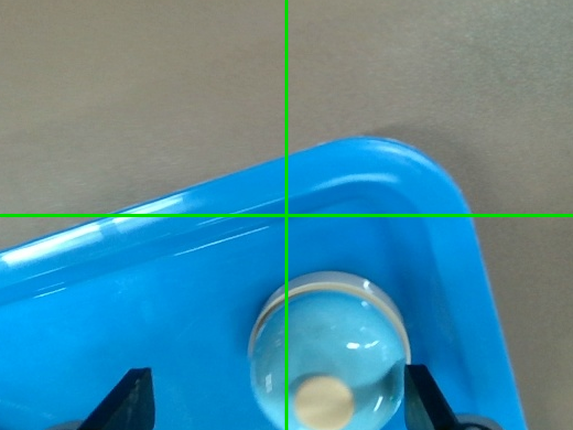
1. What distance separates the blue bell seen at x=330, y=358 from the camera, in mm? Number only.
141
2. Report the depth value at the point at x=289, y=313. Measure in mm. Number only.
154
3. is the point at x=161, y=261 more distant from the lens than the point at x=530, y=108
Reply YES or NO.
YES.
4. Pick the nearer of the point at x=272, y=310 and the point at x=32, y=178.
point at x=272, y=310
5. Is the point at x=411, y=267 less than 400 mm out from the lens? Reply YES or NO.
YES.
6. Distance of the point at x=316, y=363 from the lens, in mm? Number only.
141
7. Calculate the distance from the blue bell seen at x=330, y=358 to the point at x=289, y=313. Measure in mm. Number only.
23
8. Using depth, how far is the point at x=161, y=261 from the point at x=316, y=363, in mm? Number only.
84
